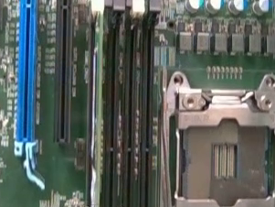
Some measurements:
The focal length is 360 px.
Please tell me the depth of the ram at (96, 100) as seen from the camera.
20.4cm
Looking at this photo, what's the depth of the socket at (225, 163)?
22.4cm
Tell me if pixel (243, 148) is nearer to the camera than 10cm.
nope
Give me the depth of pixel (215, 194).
22.2cm
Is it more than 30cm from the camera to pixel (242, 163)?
nope
